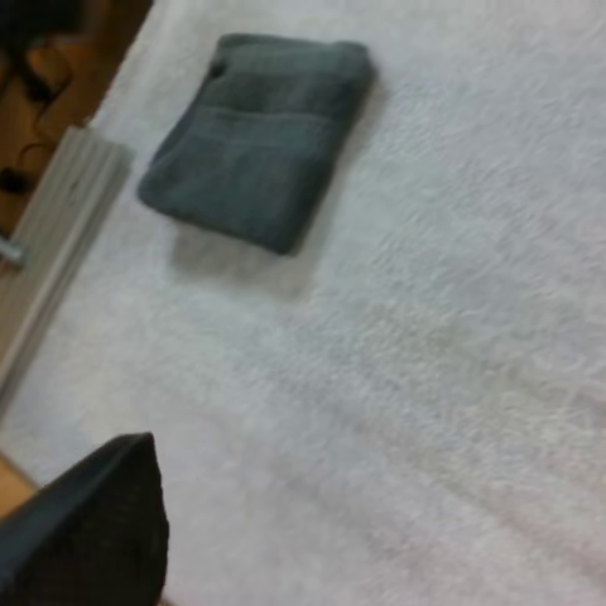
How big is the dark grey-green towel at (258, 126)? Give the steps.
True size ≈ 14.6 cm
Opposite edges: (214, 230), (295, 40)
Apparent size = √((295 - 214)² + (230 - 40)²) = 207 px
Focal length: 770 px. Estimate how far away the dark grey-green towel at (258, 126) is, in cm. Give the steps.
Depth = focal length × true size / apparent size = 770 × 14.6 / 207 = 54.3 cm
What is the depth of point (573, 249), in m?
0.407
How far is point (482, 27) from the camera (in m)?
0.478
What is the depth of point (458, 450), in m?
0.407
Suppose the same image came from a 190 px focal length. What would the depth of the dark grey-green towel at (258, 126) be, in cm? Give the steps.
Depth = focal length × true size / apparent size = 190 × 14.6 / 207 = 13.4 cm
